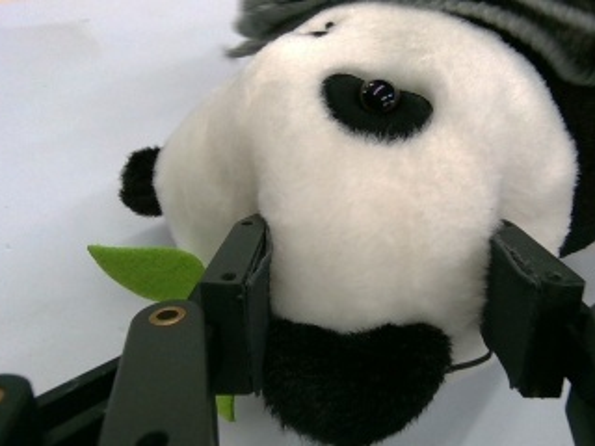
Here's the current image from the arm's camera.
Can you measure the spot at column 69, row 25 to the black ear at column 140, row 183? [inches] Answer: 7.7 inches.
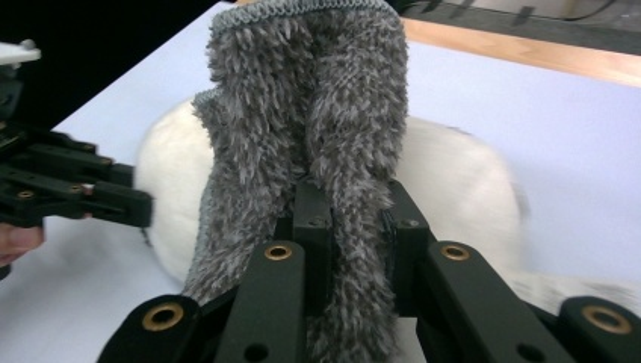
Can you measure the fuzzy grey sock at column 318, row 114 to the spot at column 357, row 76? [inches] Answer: 0.6 inches.
